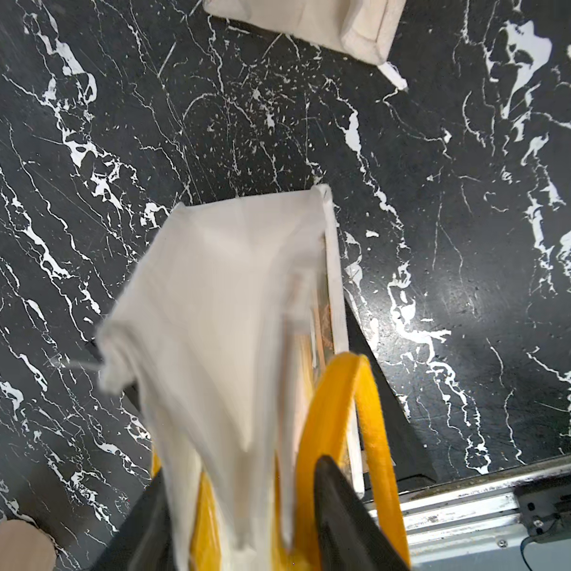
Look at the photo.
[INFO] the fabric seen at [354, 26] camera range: 23.1 centimetres
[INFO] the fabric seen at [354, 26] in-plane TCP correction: right by 7.3 centimetres, up by 14.4 centimetres
